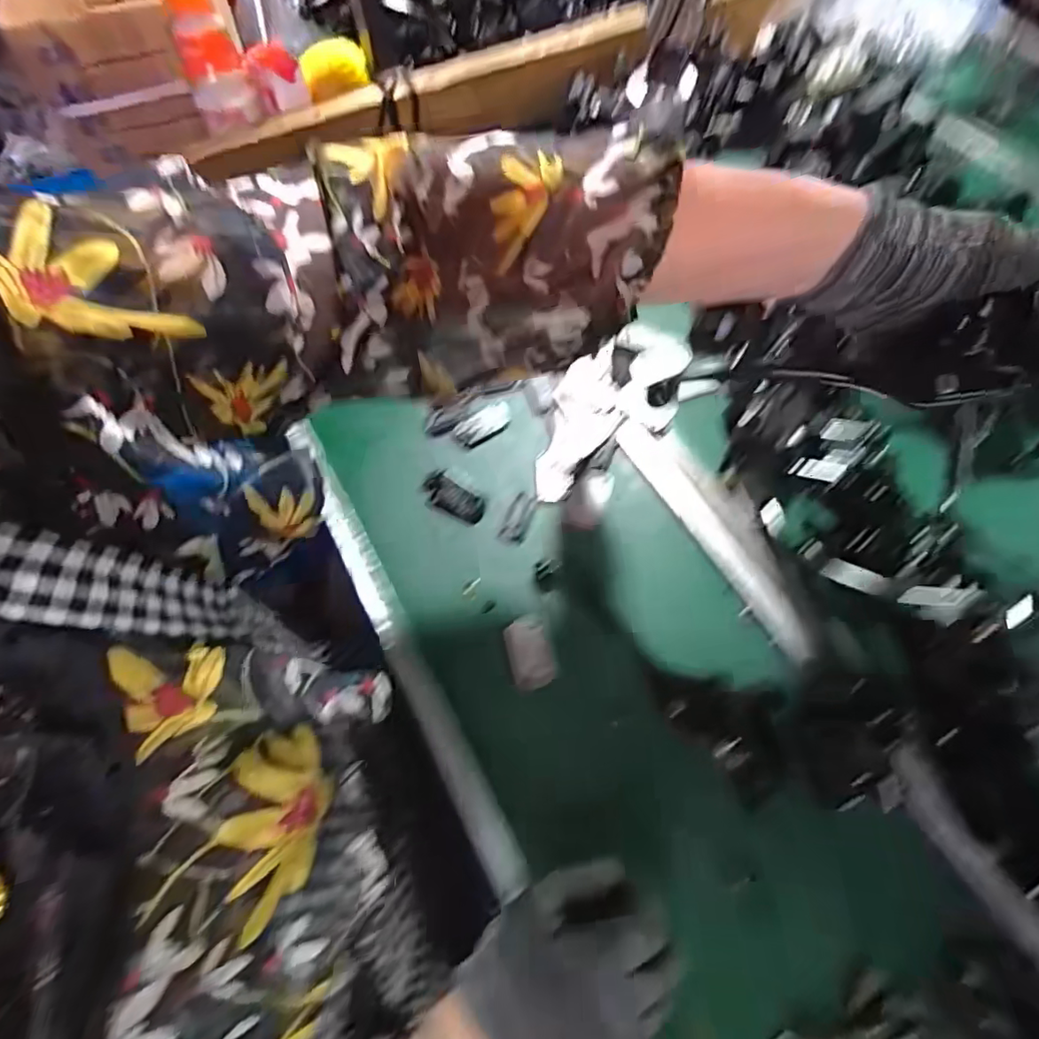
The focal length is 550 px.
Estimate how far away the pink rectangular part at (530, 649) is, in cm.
41.9
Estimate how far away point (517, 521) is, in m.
0.469
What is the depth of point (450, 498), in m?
0.472
